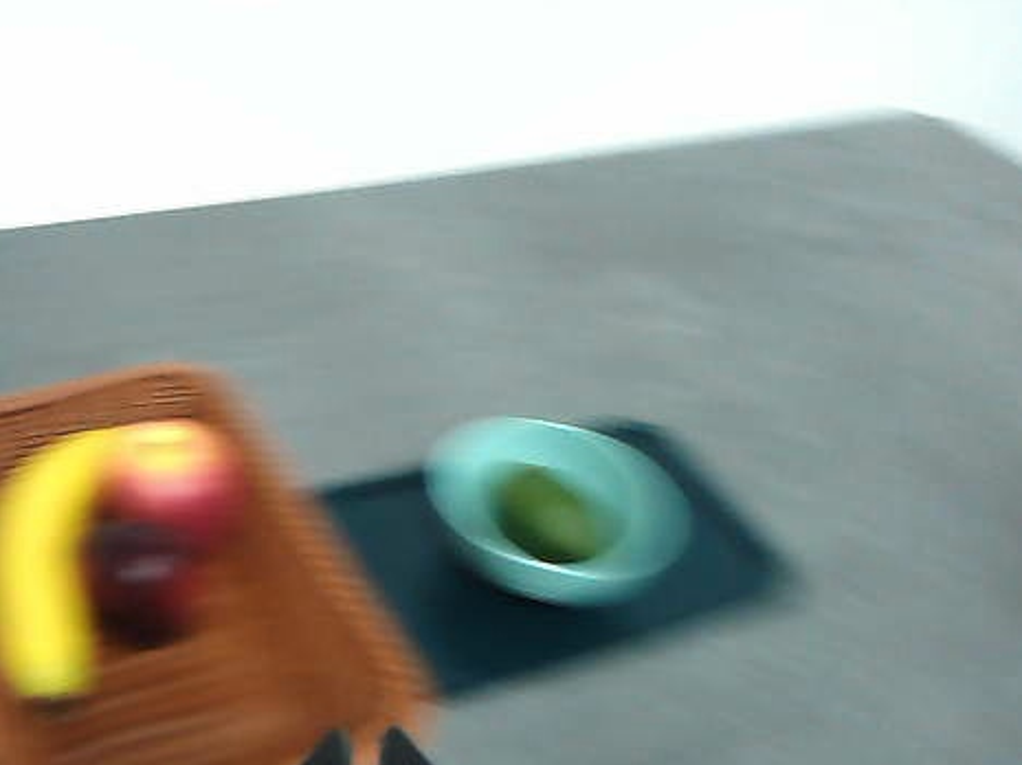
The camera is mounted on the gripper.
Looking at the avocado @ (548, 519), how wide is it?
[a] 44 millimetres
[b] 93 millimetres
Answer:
a
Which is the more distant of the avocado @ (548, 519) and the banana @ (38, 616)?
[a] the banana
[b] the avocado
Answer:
b
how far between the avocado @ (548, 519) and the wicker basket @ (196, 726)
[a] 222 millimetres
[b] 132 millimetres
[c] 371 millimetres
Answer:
a
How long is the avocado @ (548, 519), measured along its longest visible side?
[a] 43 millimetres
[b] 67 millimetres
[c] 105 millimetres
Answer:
b
